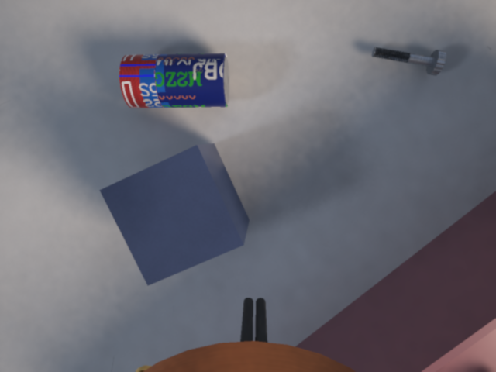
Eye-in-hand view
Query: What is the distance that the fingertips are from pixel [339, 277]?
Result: 103mm from the fingertips.
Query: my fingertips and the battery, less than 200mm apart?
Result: yes
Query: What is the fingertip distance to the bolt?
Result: 150mm, roughly.
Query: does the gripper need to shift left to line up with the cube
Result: yes
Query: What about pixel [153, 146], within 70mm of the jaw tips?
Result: no
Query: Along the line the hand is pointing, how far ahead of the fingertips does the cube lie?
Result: 45mm along the approach axis.
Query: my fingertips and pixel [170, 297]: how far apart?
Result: Close to 110mm.
